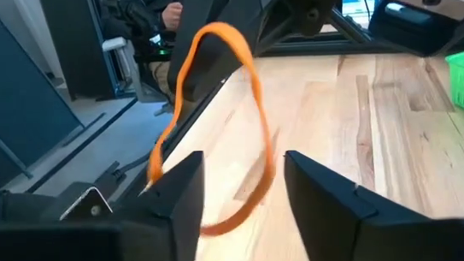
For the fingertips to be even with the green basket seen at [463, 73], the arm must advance 19.9 centimetres.
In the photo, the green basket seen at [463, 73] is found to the right of the gripper.
